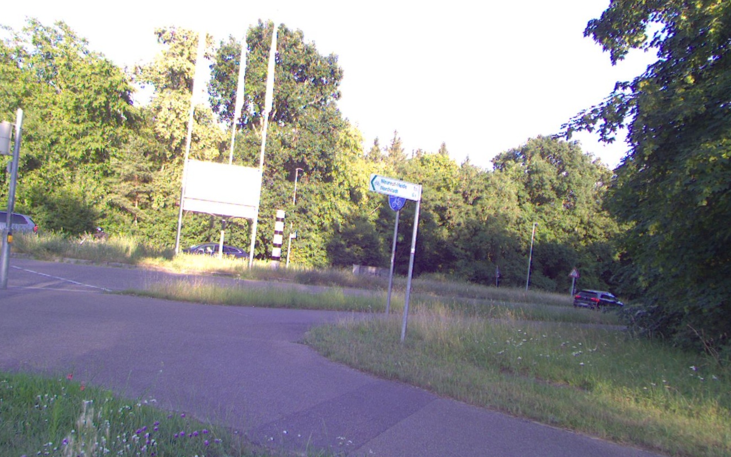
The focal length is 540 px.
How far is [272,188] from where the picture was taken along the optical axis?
166 ft

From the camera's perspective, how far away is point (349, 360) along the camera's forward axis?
7222mm

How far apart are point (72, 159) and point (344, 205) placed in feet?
84.1

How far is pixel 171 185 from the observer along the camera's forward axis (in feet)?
145

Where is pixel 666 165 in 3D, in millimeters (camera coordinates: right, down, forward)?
(4869, -961, 9360)

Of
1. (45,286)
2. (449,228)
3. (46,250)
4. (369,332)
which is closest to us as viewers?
(369,332)

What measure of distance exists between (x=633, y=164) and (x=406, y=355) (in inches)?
189

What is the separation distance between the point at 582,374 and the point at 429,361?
237 centimetres

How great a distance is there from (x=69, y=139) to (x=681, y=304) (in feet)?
158

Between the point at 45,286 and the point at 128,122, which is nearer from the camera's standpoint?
the point at 45,286

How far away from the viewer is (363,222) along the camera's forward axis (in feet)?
180

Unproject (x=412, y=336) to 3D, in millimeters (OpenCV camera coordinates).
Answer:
(784, 1762, 9104)

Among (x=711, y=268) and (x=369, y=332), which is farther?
(x=711, y=268)

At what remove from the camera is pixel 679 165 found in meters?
8.95

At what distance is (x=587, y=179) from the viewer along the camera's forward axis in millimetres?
77484

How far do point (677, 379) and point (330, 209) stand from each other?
47226mm

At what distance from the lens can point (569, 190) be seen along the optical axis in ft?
247

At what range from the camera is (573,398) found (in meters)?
6.47

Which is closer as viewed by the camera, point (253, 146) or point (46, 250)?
point (46, 250)

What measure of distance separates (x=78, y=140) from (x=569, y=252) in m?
58.6

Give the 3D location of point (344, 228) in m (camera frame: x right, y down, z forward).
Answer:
(-2.04, 0.03, 52.68)

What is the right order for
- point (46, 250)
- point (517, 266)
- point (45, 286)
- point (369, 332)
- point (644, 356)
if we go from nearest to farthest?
point (369, 332) → point (644, 356) → point (45, 286) → point (46, 250) → point (517, 266)

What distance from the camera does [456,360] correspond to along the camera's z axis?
7.97 metres
